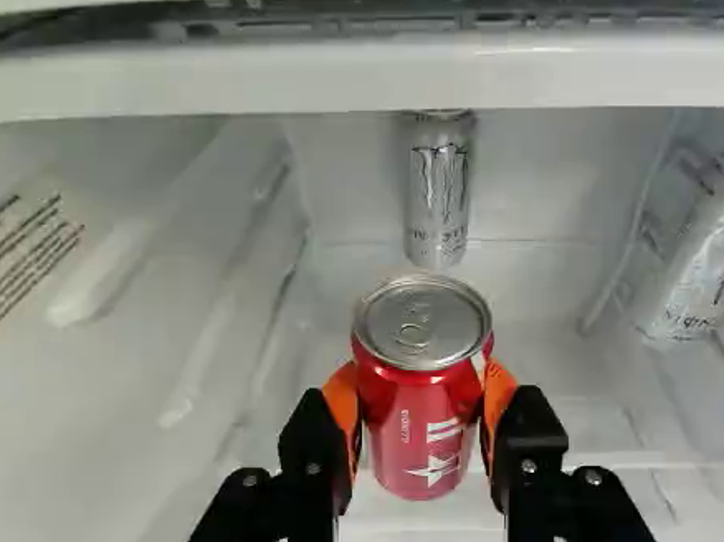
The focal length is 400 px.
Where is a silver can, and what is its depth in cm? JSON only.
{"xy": [437, 137], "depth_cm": 30.7}
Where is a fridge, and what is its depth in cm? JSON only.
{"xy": [139, 190], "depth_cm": 19.1}
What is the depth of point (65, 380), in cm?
15.4
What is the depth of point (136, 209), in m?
0.190
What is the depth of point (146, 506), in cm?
19.7
